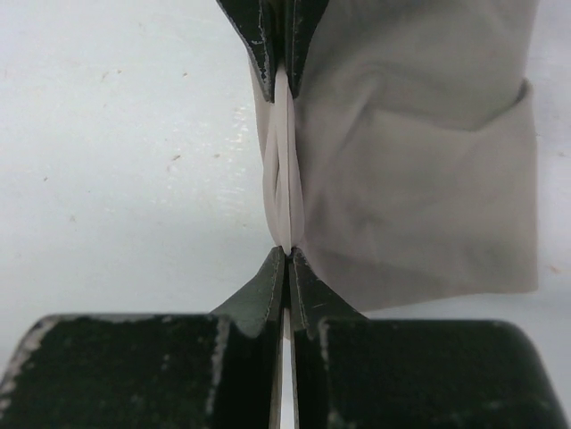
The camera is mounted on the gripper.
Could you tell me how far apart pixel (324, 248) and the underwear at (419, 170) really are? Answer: 5.8 cm
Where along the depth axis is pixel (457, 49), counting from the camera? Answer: 15.6 cm
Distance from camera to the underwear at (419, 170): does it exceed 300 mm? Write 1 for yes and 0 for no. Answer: 0
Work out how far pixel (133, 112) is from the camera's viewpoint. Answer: 17.1 cm
